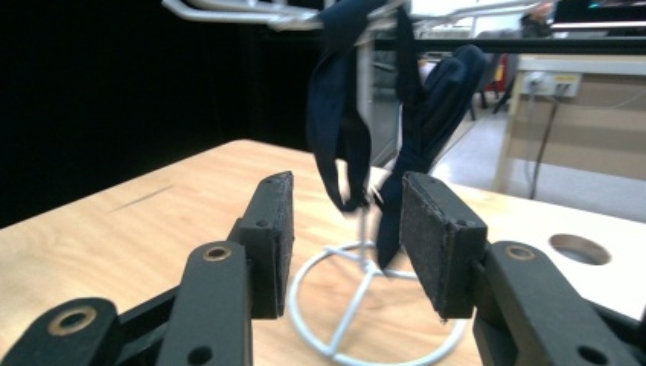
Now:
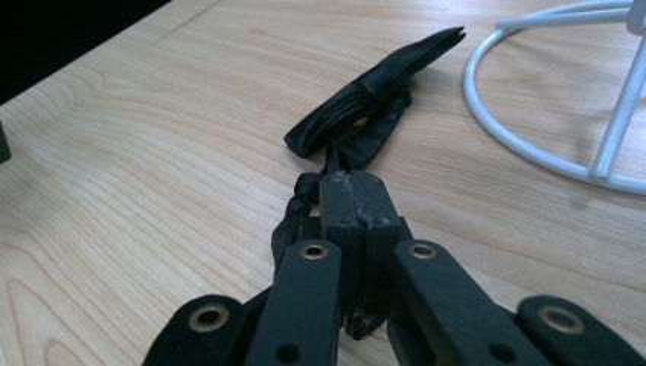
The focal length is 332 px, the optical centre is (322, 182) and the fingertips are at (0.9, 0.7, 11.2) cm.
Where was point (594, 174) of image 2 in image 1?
[326, 352]
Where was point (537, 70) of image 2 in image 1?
[336, 280]
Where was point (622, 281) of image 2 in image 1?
out of view
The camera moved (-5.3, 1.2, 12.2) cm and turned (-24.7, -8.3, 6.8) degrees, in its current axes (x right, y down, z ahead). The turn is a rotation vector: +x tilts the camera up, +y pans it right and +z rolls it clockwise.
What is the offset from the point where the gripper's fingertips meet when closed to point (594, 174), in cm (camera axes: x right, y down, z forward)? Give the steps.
Match in image 1: (326, 352)
Lens distortion: small
Corrected for the turn = (326, 352) rotated by (24.7, 8.3, -6.8) degrees = (382, 193)
Parallax in x = 382 - 594 = -212 px
Pixels from centre = 382 - 322 = 60 px
Depth = (focal length * move right - pixels from centre * move ahead) / parallax = (332 * (-5.3) - 60 * 12.2) / (-212) = (-1759.6 - 732) / (-212) = -2491.6 / (-212) = 11.8 cm
Right of the camera = (x - centre x) * depth / focal length = (594 - 322) * 11.8 / 332 = 9.7 cm
Down from the camera = (y - centre y) * depth / focal length = (174 - 182) * 11.8 / 332 = -0.3 cm
From the fingertips = (right, down, depth) - fingertips = (9.7, -0.3, 11.8) - (0.9, 0.7, 11.2) = (8.8, -1.0, 0.6) cm
If I closed now, would that point be between the fingertips? no
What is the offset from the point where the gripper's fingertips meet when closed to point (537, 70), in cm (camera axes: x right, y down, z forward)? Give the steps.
Match in image 1: (336, 280)
Lens distortion: small
Corrected for the turn = (336, 280) rotated by (24.7, 8.3, -6.8) degrees = (387, 129)
Parallax in x = 387 - 537 = -150 px
Pixels from centre = 387 - 322 = 65 px
Depth = (focal length * move right - pixels from centre * move ahead) / parallax = (332 * (-5.3) - 65 * 12.2) / (-150) = (-1759.6 - 793) / (-150) = -2552.6 / (-150) = 17.0 cm
Right of the camera = (x - centre x) * depth / focal length = (537 - 322) * 17.0 / 332 = 11.0 cm
Down from the camera = (y - centre y) * depth / focal length = (70 - 182) * 17.0 / 332 = -5.7 cm
From the fingertips = (right, down, depth) - fingertips = (11.0, -5.7, 17.0) - (0.9, 0.7, 11.2) = (10.1, -6.4, 5.8) cm
If I closed now, would that point be between the fingertips? no
